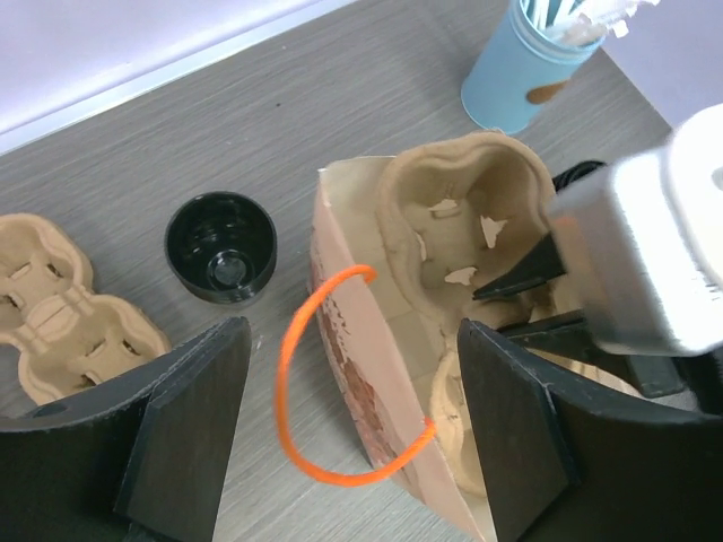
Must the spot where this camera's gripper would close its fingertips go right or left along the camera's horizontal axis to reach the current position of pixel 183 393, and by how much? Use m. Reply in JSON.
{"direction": "left", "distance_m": 0.034}

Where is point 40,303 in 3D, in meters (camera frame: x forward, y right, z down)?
(0.384, -0.282, 0.026)

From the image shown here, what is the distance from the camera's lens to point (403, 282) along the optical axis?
0.243 m

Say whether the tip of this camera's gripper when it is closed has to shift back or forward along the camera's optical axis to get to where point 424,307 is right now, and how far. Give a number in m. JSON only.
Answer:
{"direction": "forward", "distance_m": 0.092}

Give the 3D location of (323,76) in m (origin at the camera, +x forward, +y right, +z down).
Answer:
(0.577, -0.051, -0.258)

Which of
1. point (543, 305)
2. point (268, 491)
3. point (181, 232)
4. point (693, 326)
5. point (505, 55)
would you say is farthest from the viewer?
point (505, 55)

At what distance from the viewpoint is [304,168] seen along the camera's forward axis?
21.05 inches

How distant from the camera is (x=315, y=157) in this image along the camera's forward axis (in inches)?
21.33

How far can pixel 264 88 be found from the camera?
0.556m

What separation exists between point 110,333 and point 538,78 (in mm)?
526

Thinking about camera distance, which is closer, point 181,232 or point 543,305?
point 543,305

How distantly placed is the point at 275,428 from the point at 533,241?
32.2cm

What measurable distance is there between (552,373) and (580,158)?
0.610m

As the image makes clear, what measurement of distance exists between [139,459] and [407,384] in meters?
0.171

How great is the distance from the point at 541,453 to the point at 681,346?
0.035 meters

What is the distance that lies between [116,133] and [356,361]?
0.406m

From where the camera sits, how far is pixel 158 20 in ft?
1.654

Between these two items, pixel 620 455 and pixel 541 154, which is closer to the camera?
pixel 620 455

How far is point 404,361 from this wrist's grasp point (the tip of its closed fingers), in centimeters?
10.9

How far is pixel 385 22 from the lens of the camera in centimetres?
62.1

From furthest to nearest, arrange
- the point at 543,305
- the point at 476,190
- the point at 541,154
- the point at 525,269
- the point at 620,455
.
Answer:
1. the point at 541,154
2. the point at 476,190
3. the point at 543,305
4. the point at 525,269
5. the point at 620,455

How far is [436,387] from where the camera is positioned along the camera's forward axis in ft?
0.797

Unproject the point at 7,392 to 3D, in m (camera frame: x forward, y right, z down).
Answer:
(0.415, -0.336, 0.113)

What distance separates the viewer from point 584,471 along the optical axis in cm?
6.7

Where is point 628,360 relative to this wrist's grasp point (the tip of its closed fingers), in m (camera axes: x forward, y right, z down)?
(0.004, 0.096, 0.012)

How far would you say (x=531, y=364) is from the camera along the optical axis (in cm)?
10.1

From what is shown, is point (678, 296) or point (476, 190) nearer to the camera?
point (678, 296)
